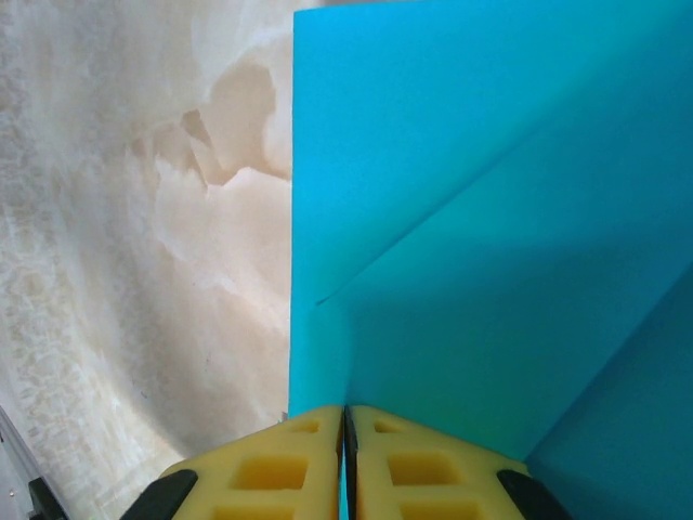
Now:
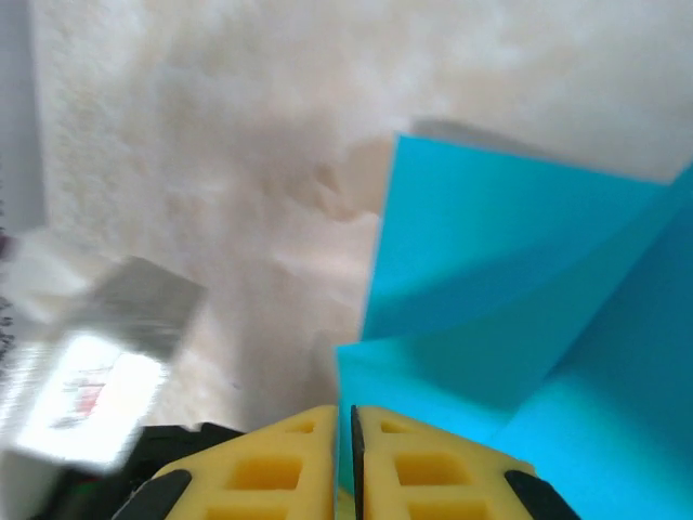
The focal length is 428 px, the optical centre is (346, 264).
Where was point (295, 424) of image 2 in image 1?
on the gripper
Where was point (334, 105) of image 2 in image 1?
[190, 24]
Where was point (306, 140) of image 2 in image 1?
[167, 78]
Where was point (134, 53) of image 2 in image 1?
out of view
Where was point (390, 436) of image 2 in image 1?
on the gripper
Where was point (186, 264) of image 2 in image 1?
[77, 252]
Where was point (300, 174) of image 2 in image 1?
[167, 126]
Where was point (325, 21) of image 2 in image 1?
out of view
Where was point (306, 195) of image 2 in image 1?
[178, 153]
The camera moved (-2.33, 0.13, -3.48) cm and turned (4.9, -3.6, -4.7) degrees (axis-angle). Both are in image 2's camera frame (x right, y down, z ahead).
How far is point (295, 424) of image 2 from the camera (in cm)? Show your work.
Same point in image 1: it moves with the camera, so can't triangulate
Depth: about 8.0 cm
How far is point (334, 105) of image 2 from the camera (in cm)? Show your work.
Same point in image 1: (190, 24)
Lens distortion: small
With the camera's turn undone = (190, 24) rotated by (-4.9, 3.6, 4.7) degrees = (243, 64)
Disparity in x = 243 - 334 = -91 px
Pixels from centre = 243 - 346 = -103 px
Depth = (focal length * move right - pixels from centre * move ahead) / disparity = (428 * (-2.33) - (-103) * (-3.48)) / (-91) = (-997.24 - 358.44) / (-91) = -1355.68 / (-91) = 14.9 cm
